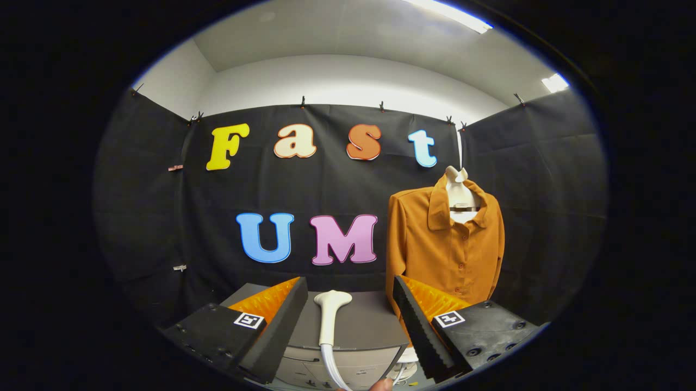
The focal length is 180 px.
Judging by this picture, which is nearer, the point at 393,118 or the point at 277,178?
the point at 277,178

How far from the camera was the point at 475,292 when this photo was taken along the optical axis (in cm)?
43.4

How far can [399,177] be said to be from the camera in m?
1.03

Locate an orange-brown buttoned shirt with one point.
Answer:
(446, 247)

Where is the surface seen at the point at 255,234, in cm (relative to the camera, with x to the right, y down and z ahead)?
(-50.7, 19.1, 82.5)

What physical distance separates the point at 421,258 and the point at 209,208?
102.8 cm

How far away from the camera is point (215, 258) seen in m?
0.75

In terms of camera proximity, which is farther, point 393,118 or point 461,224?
point 393,118

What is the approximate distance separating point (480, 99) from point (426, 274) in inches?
92.80

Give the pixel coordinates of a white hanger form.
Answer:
(461, 198)

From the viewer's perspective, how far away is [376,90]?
106.0 centimetres

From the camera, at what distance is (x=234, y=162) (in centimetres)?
79.6

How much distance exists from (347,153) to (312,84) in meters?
0.67

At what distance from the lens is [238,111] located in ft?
2.60

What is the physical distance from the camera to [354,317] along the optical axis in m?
0.41

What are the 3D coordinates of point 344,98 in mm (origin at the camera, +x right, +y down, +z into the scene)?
(-50, -799, 998)

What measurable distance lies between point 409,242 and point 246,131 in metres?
1.02

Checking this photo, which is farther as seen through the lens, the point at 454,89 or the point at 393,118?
the point at 454,89

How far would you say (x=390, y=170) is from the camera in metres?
1.02
